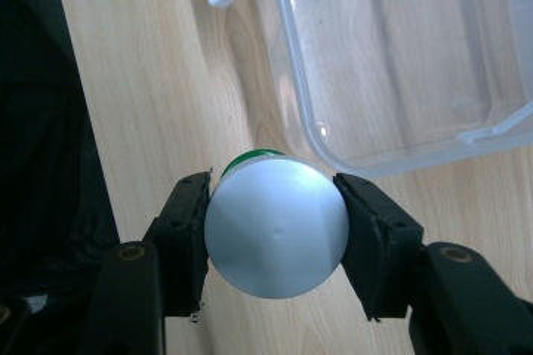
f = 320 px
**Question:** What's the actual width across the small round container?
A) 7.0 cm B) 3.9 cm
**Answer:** B) 3.9 cm

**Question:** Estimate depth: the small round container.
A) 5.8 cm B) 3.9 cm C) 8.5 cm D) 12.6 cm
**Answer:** C) 8.5 cm

